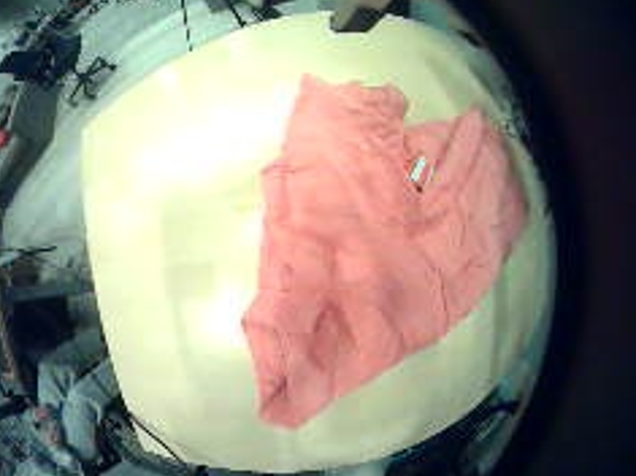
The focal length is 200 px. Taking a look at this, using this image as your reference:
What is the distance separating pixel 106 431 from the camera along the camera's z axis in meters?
0.369

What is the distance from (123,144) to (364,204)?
0.390 metres

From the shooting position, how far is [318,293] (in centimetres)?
18.1

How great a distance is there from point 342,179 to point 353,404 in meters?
0.274

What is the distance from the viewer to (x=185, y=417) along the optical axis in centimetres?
20.1

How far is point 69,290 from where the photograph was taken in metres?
0.424

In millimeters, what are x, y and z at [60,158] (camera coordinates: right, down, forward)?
(-2299, -994, 807)

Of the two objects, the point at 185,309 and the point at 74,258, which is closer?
the point at 185,309

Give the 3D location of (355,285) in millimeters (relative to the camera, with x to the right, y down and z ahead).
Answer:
(40, 46, 221)

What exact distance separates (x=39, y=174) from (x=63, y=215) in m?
1.066

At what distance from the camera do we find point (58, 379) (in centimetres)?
23.6

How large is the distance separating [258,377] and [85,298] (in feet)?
5.520

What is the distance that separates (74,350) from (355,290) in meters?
1.360

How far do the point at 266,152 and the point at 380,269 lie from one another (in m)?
0.187

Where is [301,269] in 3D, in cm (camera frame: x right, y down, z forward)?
(-1.4, 2.8, 19.2)

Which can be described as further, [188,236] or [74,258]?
[74,258]

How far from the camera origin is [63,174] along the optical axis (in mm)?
805

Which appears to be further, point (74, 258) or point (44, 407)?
point (74, 258)

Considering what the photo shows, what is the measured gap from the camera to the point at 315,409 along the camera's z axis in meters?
0.163

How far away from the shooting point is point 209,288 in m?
0.227

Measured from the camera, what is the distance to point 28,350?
21.7 cm
